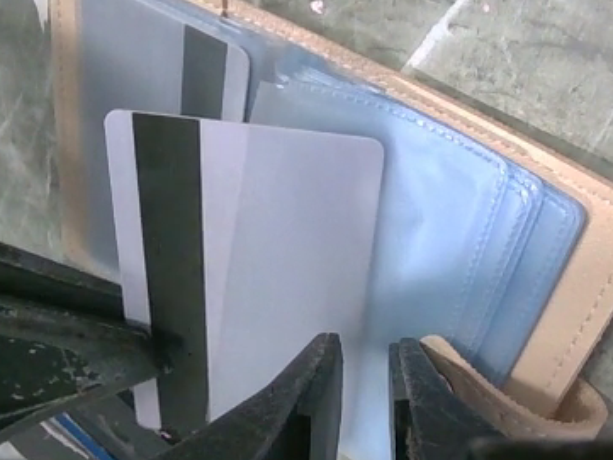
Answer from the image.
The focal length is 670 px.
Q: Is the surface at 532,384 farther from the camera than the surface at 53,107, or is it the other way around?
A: The farther one is the surface at 53,107.
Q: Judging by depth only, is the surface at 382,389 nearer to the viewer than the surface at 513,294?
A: No
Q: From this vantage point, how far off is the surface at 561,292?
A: Around 5 inches.
